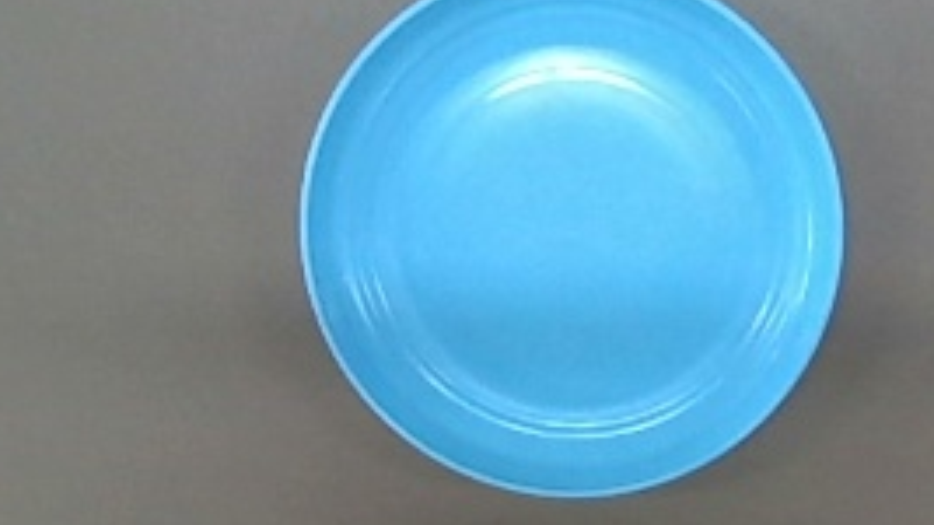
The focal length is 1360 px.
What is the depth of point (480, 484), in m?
0.543
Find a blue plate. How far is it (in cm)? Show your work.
Position in the image: (571, 187)
Endpoints: (302, 227), (841, 227)
Size in pixels = 841 − 302 = 539 px
Real size ≈ 19.5 cm
Depth = focal length × real size / size in pixels = 1360 × 19.5 / 539 = 49.2 cm
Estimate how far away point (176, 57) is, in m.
0.502
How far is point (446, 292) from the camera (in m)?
0.514
